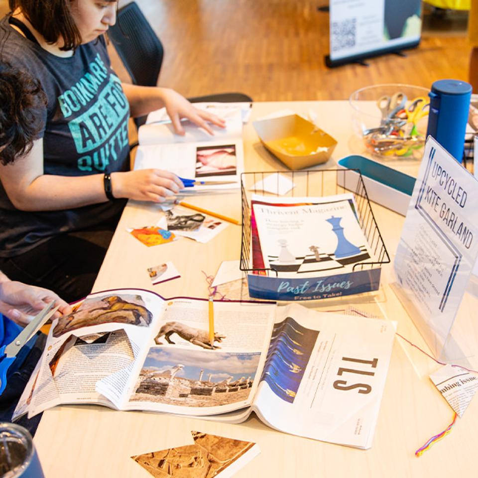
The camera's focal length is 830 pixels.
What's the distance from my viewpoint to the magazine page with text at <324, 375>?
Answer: Depth: 1.38 m.
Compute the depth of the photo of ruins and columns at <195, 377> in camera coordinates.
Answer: It's 1.40 m away.
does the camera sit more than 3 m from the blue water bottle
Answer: no
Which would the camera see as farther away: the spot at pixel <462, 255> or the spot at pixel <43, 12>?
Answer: I'd go with the spot at pixel <43, 12>.
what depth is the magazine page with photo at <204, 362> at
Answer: I'd estimate 1.42 m.
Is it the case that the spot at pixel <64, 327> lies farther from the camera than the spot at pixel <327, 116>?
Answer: no
